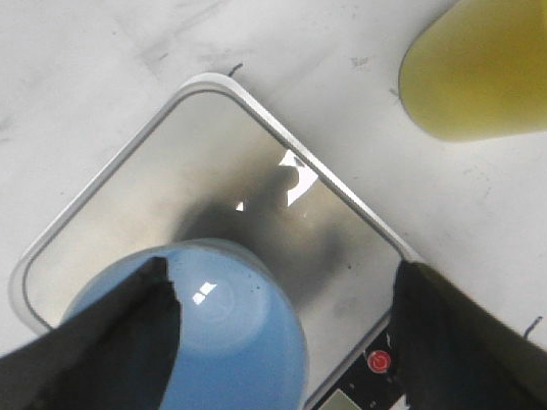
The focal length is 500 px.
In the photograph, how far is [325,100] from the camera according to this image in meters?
0.26

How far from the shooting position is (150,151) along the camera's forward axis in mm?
224

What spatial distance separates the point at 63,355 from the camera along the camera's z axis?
81 millimetres

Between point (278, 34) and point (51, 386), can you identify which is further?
point (278, 34)

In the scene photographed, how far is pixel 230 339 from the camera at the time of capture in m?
0.22

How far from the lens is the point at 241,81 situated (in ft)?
0.85

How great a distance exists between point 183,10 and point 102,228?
11.8cm

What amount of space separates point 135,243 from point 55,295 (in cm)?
4.2

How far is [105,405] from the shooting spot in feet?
0.30

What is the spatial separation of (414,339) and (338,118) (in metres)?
0.16

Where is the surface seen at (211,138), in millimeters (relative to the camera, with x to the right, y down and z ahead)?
(-28, -30, 224)

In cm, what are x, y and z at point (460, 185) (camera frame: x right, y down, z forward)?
(9.9, -1.1, 26.2)

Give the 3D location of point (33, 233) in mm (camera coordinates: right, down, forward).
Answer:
(-123, 14, 265)

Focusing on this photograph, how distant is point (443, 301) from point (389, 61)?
185mm

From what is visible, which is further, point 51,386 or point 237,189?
point 237,189

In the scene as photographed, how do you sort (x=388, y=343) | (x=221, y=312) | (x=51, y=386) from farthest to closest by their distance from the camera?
(x=388, y=343)
(x=221, y=312)
(x=51, y=386)

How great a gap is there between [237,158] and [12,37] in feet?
0.45

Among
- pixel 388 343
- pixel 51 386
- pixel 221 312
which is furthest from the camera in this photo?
pixel 388 343

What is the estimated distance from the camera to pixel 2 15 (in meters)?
0.26

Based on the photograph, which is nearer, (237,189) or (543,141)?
(237,189)

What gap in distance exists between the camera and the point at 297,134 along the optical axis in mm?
259

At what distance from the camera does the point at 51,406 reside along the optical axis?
0.07m

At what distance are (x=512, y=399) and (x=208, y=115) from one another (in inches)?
6.95
